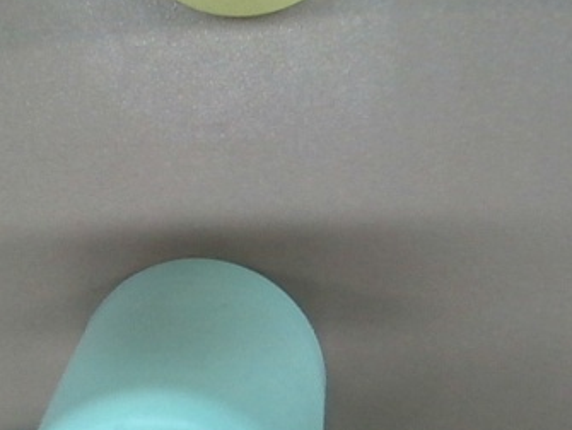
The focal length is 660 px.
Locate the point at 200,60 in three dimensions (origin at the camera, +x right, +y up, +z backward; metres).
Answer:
(-0.024, 0.044, -0.188)

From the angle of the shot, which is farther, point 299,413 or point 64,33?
point 64,33

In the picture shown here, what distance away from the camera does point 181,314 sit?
0.155 m

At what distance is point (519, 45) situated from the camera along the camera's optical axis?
19.1cm

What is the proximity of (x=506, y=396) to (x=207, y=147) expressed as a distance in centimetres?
11.6

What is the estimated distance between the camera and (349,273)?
7.71 inches

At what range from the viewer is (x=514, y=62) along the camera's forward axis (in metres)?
0.191

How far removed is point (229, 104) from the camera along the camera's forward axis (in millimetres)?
190

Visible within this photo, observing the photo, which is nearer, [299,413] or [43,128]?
[299,413]

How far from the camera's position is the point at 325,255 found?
0.195 m

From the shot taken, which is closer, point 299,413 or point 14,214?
point 299,413

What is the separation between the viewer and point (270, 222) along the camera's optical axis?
0.193 meters

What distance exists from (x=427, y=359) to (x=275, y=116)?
0.278 ft

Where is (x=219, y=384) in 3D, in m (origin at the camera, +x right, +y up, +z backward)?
(-0.013, -0.032, -0.125)

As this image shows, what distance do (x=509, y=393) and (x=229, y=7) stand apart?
0.138 metres

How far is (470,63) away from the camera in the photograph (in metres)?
0.191

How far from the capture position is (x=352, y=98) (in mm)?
191

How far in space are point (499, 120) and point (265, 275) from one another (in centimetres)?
8.0

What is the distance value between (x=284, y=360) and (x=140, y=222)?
6.5 centimetres

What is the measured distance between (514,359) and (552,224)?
0.135 ft

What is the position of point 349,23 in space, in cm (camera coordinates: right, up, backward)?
(1.7, 5.4, -18.9)
